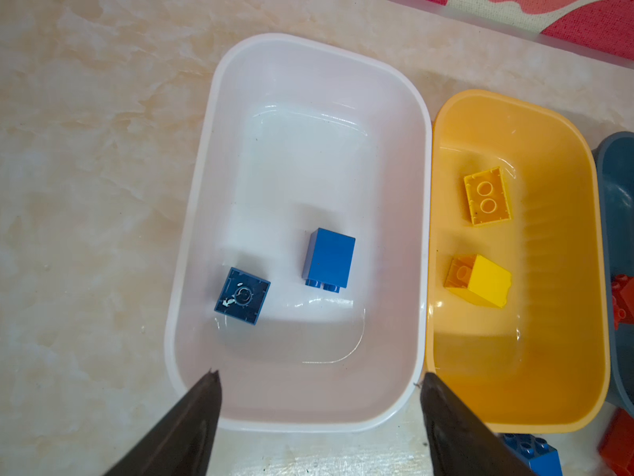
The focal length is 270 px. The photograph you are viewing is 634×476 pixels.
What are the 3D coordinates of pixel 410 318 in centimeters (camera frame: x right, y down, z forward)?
(6.8, 5.4, 19.3)

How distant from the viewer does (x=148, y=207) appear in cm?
22.0

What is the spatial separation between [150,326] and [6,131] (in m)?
0.179

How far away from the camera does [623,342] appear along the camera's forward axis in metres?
0.293

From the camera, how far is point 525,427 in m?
0.189

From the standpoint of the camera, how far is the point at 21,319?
0.638 ft

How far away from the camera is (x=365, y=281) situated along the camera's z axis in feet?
0.803

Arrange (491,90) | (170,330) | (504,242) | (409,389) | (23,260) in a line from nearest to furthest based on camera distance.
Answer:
(170,330) → (409,389) → (23,260) → (504,242) → (491,90)

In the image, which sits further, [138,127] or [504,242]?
[504,242]

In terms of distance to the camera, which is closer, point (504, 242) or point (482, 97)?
point (482, 97)

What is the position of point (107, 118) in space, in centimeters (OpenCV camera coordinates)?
(-17.5, -9.3, 22.2)

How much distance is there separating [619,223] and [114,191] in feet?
1.753

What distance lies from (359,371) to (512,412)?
11.9 cm

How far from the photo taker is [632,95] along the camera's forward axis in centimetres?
35.4

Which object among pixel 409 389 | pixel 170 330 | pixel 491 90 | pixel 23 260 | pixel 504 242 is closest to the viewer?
pixel 170 330

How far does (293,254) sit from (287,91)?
0.134 meters

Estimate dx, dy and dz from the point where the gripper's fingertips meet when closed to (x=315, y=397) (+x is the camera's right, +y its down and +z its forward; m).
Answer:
(-0.002, 0.057, 0.097)

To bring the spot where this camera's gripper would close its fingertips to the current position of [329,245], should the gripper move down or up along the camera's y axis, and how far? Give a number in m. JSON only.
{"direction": "up", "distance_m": 0.044}

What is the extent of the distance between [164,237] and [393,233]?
0.192 metres

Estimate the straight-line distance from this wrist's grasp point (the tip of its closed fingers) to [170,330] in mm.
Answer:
101

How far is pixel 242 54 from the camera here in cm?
18.5

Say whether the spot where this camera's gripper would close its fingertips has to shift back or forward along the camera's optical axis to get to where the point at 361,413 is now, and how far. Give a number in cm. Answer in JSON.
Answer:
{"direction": "forward", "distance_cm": 7.9}

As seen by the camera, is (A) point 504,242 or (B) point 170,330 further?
(A) point 504,242

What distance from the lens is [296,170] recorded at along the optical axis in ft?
0.803

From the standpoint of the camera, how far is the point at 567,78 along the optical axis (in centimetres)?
33.3

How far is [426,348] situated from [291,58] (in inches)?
8.70

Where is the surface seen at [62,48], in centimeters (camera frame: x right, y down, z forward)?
(-21.3, -14.8, 22.2)
